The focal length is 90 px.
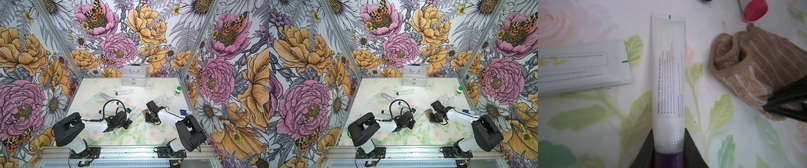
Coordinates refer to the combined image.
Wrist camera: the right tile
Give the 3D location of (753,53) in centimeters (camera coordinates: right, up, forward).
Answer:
(11.6, 3.7, 13.1)

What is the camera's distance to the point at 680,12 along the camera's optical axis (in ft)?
0.452

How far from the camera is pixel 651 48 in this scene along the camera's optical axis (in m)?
0.115

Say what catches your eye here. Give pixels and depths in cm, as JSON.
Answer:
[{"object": "toothpaste tube", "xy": [668, 73], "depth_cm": 10.0}]

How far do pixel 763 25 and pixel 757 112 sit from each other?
160 millimetres

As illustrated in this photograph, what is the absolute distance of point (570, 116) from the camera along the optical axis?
0.278ft

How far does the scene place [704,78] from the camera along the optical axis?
123 mm

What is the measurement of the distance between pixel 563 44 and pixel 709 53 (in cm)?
17.0

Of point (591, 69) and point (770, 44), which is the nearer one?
point (591, 69)

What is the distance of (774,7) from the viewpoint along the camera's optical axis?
0.199 m

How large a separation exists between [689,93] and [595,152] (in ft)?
0.341

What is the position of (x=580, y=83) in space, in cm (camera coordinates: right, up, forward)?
(-8.7, -0.1, 9.1)

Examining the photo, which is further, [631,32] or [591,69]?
[631,32]

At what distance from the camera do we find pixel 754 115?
12.8cm

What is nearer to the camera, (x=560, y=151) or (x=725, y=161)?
(x=560, y=151)

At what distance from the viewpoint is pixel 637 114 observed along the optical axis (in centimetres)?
9.6

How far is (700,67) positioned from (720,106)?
5.4 centimetres

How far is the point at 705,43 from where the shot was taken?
13.6cm
